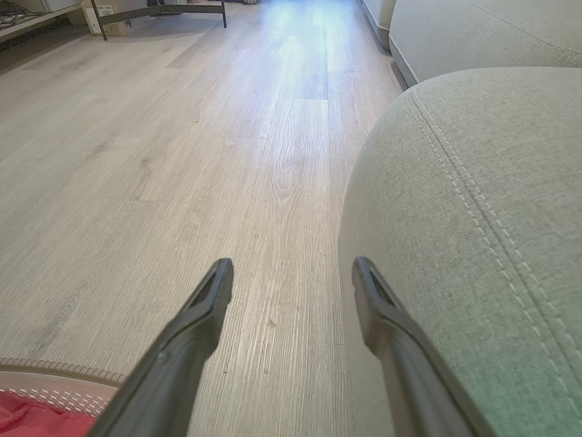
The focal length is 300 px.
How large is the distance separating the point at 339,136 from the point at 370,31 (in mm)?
1307

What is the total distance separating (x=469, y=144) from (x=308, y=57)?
146.1cm

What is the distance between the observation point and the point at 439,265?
163 mm

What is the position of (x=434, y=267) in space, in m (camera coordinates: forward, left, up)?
(0.166, -0.078, -0.027)

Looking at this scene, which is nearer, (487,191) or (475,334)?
(475,334)

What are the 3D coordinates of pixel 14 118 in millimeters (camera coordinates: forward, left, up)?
(1039, 975, 354)

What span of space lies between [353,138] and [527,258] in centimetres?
81.2

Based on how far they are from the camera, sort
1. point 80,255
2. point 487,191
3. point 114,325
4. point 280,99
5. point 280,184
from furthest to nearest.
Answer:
point 280,99 → point 280,184 → point 80,255 → point 114,325 → point 487,191

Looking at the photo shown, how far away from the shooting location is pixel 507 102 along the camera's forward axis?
22.0 cm

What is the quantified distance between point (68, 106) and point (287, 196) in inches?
37.90

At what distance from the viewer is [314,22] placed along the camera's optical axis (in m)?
2.042

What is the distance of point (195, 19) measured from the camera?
2.159 meters

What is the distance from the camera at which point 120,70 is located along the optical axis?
1379 millimetres

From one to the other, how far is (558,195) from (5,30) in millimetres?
2043

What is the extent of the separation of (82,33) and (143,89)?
4.076 feet

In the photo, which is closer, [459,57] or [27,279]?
[27,279]

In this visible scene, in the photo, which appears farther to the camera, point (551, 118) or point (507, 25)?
point (507, 25)

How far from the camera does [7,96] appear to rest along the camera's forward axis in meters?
1.189

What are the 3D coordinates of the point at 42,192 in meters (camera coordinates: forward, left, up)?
(0.731, 0.610, 0.064)

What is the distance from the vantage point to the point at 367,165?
12.15 inches

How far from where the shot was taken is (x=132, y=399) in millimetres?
65

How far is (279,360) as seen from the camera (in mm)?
440

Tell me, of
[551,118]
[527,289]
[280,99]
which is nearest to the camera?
[527,289]
